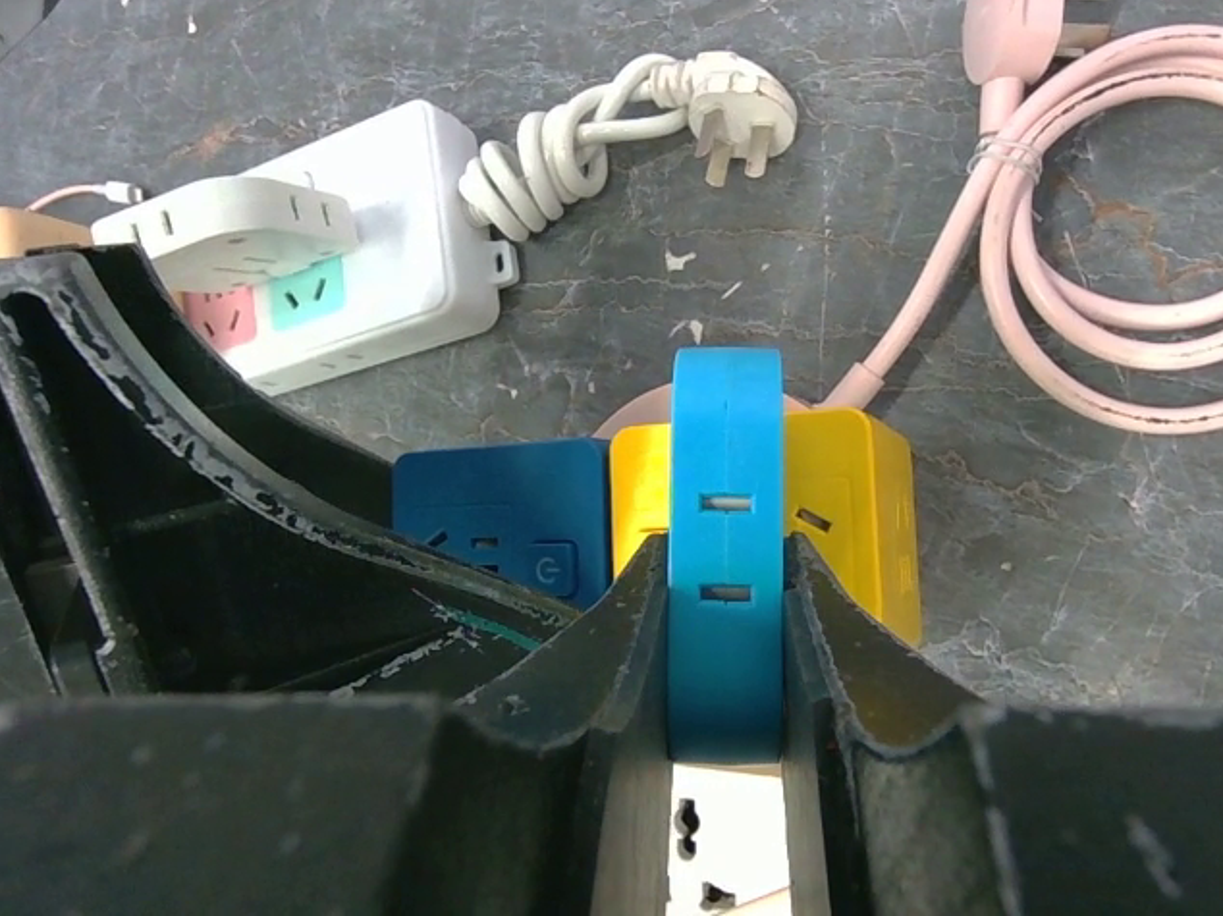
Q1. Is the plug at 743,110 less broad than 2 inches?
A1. yes

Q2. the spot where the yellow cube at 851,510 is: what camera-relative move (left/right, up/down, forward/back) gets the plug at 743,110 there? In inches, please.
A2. right: 0.9, down: 4.5 and back: 2.9

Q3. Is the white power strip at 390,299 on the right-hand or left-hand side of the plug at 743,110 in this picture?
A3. left

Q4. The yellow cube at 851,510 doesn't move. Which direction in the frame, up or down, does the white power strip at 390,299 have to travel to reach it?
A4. down

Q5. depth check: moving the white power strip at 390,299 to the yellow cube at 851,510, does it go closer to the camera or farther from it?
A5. closer

